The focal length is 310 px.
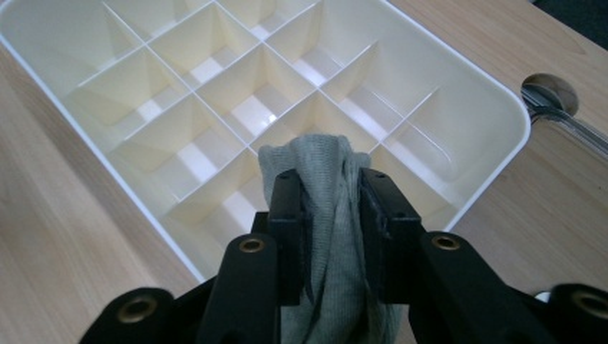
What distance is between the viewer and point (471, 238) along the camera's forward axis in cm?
22.8

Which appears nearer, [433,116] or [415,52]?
[415,52]

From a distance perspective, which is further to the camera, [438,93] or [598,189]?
[598,189]

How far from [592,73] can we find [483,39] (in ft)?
0.321

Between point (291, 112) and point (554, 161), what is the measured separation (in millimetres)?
215

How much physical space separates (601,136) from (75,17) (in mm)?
427

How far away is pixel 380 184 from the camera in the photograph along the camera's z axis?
0.284 ft

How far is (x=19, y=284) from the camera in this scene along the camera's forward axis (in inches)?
8.38

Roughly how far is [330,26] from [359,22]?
3.4 cm

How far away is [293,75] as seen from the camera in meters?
0.227

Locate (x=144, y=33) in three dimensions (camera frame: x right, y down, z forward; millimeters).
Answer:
(-143, -124, 278)

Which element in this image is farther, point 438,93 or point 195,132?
point 195,132

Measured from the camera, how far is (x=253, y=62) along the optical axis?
0.776 ft

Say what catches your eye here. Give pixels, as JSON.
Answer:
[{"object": "bunched grey cloth", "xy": [324, 172]}]

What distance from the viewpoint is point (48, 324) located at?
204 mm

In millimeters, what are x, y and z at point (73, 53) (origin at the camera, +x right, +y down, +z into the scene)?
(-183, -94, 246)

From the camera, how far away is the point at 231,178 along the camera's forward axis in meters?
0.214

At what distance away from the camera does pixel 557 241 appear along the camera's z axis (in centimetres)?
22.7
